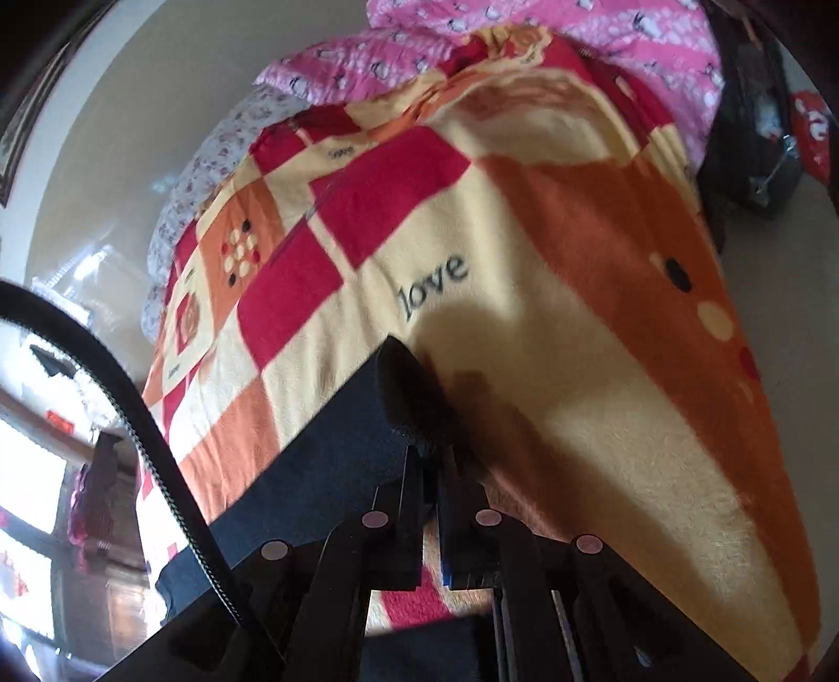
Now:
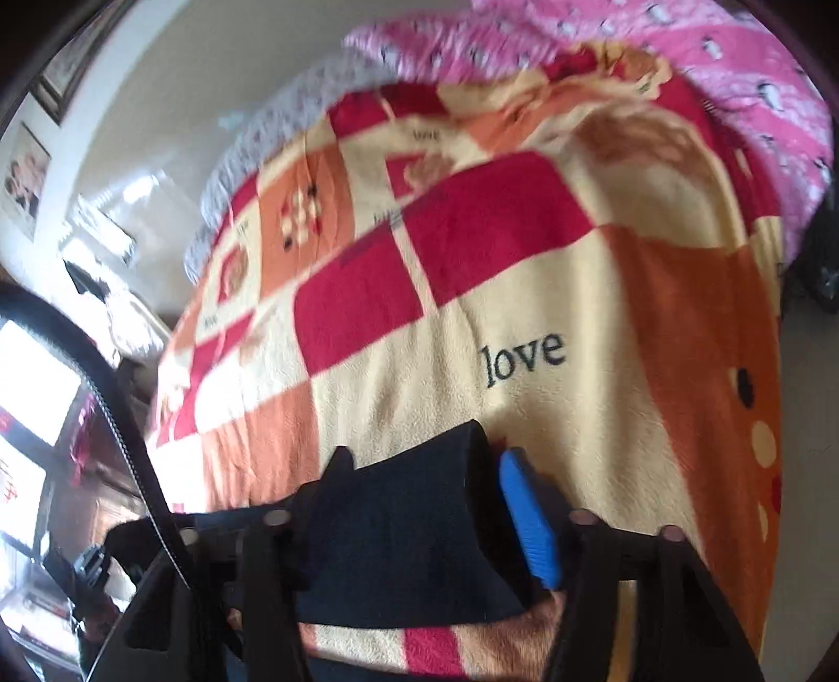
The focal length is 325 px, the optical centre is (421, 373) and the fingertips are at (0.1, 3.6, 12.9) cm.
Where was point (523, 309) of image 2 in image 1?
[425, 247]
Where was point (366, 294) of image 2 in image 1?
[295, 282]
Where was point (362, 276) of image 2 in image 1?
[289, 268]
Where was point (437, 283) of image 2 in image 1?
[350, 251]
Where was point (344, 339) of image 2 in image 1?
[283, 326]
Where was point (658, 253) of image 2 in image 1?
[546, 173]
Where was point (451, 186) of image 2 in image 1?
[351, 171]
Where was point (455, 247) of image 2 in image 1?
[361, 217]
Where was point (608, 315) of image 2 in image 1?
[496, 225]
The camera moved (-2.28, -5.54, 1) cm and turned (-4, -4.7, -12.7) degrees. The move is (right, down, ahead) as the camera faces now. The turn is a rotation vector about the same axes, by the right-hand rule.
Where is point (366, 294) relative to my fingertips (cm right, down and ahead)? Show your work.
Same point in image 1: (295, 282)
Lens distortion: too large to triangulate
Depth ≈ 25.0 cm
Right of the camera ≈ -4.4 cm
Down from the camera ≈ -6.3 cm
From the fingertips = (right, down, depth) - fingertips = (-4.4, -6.3, 25.0) - (0.1, 3.6, 12.9) = (-4.5, -9.9, 12.1) cm
Between the fingers? no
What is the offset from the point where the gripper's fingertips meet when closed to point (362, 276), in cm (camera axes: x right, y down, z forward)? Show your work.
Same point in image 1: (289, 268)
Lens distortion: too large to triangulate
Depth ≈ 25.0 cm
Right of the camera ≈ -4.8 cm
Down from the camera ≈ -7.8 cm
From the fingertips = (right, down, depth) - fingertips = (-4.8, -7.8, 25.0) - (0.1, 3.6, 12.9) = (-4.9, -11.4, 12.1) cm
Between the fingers? no
